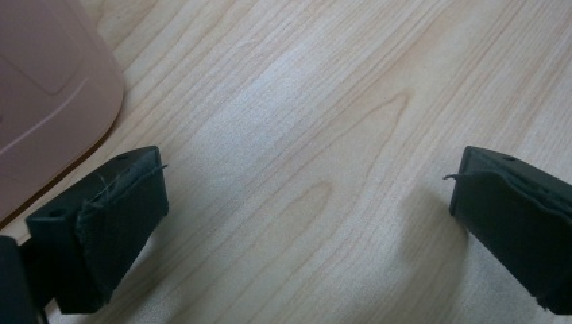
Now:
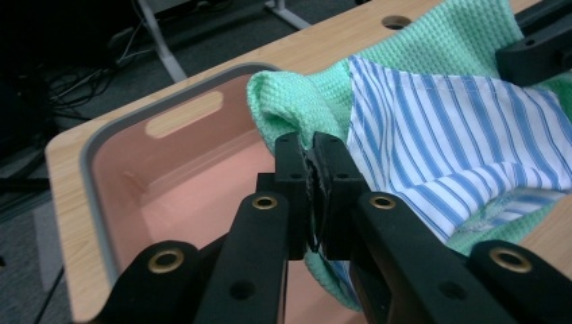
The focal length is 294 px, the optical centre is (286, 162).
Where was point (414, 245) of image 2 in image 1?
on the gripper
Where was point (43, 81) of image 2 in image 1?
out of view
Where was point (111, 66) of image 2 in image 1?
out of view
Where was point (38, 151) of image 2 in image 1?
out of view
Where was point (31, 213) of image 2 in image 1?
out of view
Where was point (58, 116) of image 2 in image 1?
out of view
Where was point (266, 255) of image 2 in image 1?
on the gripper
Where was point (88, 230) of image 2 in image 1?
out of view
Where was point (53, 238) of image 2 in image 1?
out of view
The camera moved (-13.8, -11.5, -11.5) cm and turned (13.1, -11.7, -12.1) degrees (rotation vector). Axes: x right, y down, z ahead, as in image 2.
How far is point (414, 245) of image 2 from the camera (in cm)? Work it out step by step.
Same point in image 1: it moves with the camera, so can't triangulate
Estimated depth ≈ 6.0 cm
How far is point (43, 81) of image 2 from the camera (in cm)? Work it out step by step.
Same point in image 1: out of view, so can't triangulate
Estimated depth ≈ 151.8 cm
